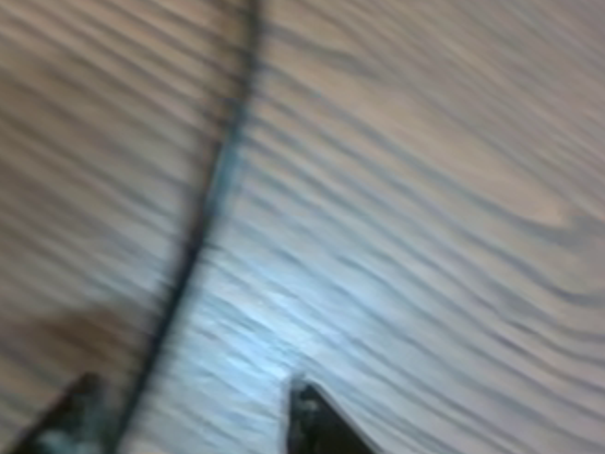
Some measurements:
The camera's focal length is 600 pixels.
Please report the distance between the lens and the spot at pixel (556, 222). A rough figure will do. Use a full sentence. The spot at pixel (556, 222) sits 200 mm from the camera.
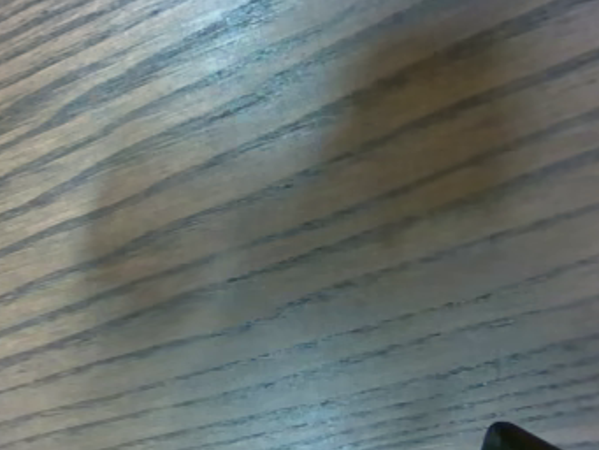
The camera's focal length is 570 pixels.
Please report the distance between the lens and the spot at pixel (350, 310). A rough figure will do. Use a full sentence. The spot at pixel (350, 310) sits 142 mm from the camera.
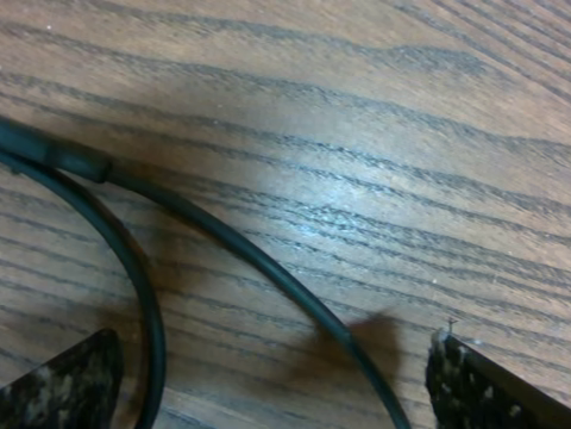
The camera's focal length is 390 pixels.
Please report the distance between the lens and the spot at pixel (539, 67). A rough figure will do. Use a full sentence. The spot at pixel (539, 67) sits 119 mm from the camera.
